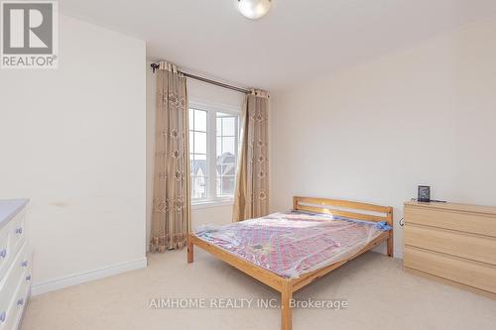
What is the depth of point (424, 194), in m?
2.643
